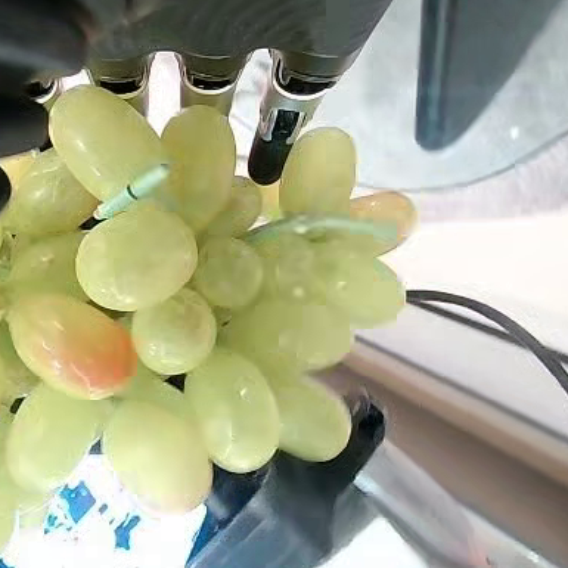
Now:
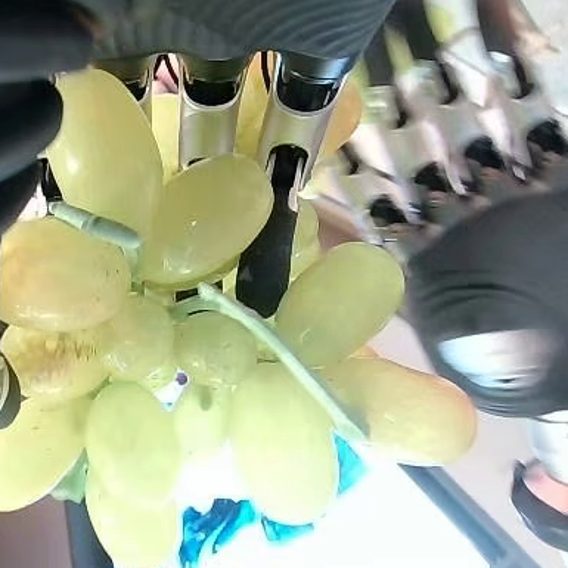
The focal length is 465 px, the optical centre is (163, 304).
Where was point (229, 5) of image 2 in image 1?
on the gripper
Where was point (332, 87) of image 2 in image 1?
on the gripper
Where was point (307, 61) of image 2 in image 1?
on the gripper
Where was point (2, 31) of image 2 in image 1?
on the gripper
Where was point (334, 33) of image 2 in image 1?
on the gripper
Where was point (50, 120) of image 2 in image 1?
on the gripper
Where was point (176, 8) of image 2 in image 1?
on the gripper
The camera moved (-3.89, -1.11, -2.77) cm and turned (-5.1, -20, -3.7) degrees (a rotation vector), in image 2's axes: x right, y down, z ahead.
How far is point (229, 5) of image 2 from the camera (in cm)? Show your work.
Same point in image 1: it moves with the camera, so can't triangulate
Depth ≈ 6.5 cm
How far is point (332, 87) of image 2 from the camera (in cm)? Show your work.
Same point in image 1: it moves with the camera, so can't triangulate
Depth ≈ 10.6 cm
